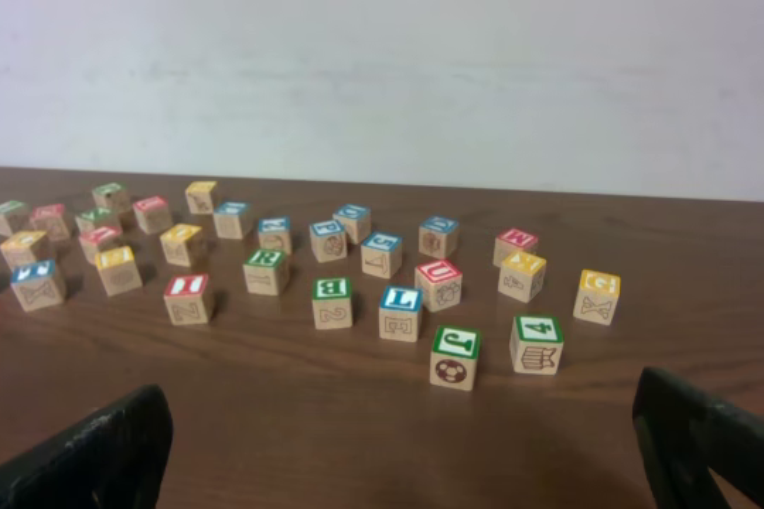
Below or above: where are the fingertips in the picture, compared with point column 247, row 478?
Above.
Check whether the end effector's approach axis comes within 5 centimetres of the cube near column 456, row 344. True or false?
False.
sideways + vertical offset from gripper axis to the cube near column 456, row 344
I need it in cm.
Right 4.4 centimetres, then down 11.6 centimetres.
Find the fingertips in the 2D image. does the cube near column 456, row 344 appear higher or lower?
Higher.
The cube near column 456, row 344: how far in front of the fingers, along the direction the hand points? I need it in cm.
18.7 centimetres.
